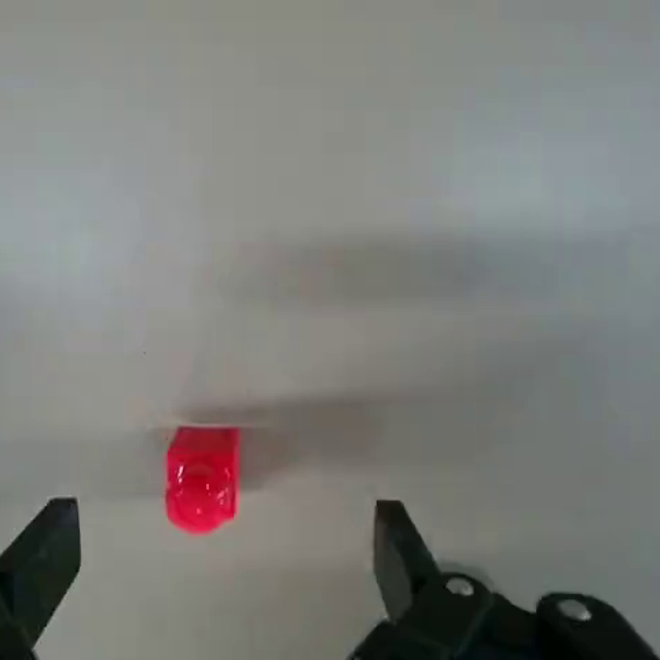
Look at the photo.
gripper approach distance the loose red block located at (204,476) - 3 inches.
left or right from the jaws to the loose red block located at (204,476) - Left.
